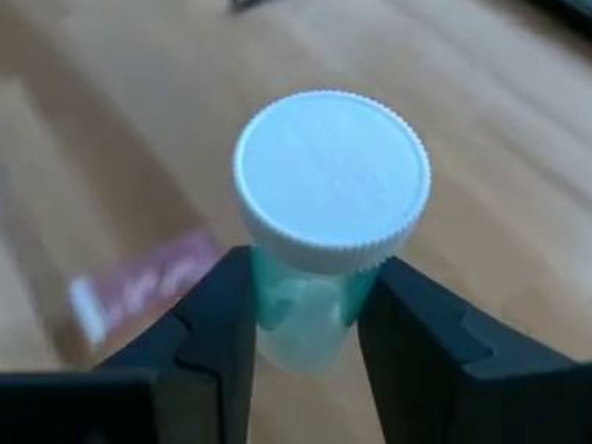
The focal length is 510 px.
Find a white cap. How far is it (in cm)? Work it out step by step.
Pixel: (332, 169)
Opposite edges: (235, 182), (429, 182)
Apparent size = 429 − 235 = 194 px
Actual size ≈ 2.6 cm
Depth = focal length × actual size / apparent size = 510 × 2.6 / 194 = 6.8 cm
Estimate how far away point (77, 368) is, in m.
0.21
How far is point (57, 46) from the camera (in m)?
0.33
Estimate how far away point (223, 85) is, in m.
0.32
